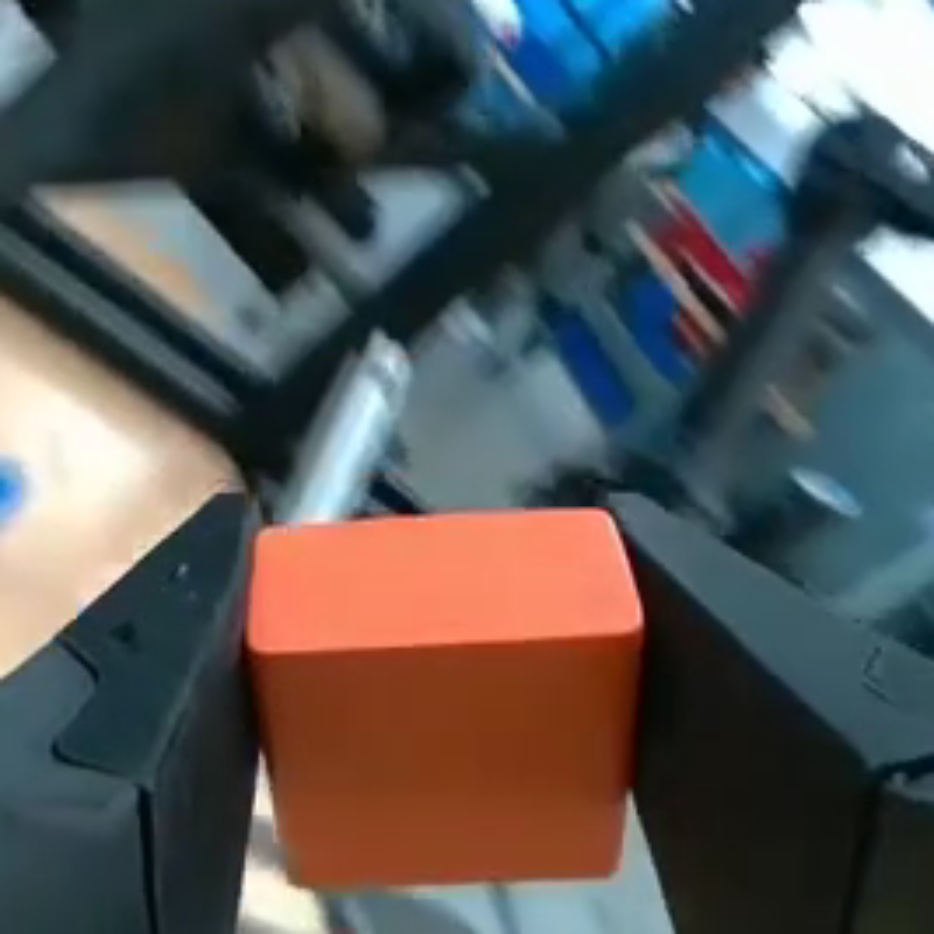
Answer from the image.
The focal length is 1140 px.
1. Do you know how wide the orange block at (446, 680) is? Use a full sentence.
The orange block at (446, 680) is roughly 3.0cm across.
